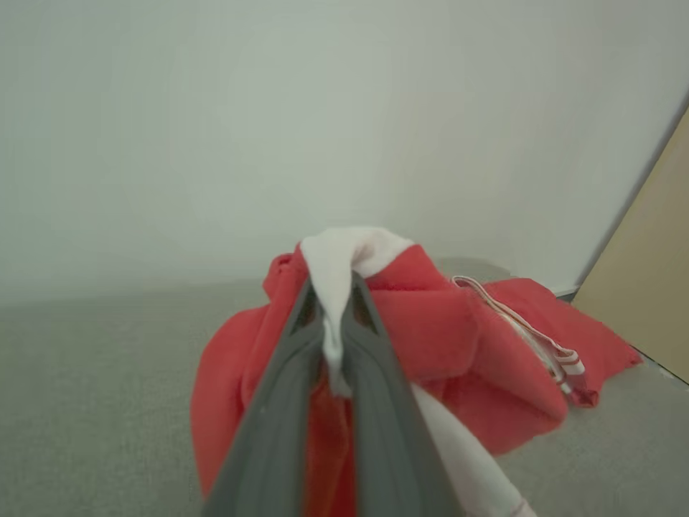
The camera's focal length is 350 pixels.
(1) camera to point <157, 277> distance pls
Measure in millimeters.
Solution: 476
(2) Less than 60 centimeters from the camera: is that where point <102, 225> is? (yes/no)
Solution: yes
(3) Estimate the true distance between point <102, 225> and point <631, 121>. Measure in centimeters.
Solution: 120.3
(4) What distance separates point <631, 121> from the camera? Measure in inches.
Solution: 36.2
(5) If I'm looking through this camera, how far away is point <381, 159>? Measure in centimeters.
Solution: 58.1
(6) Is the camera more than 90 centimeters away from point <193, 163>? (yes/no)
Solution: no
